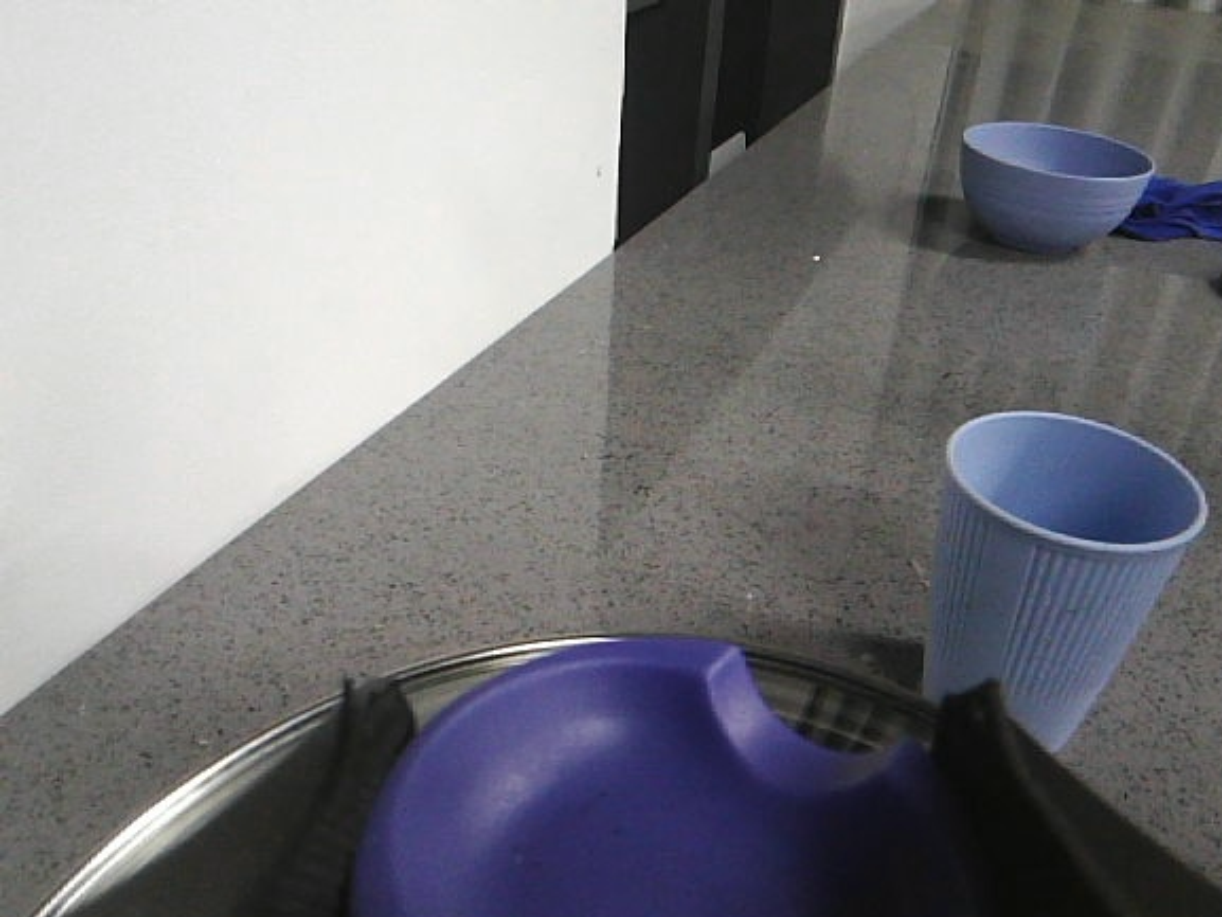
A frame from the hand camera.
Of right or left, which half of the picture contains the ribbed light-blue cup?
right
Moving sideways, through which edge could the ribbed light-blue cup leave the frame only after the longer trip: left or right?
left
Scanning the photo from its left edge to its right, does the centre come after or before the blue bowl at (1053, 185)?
before
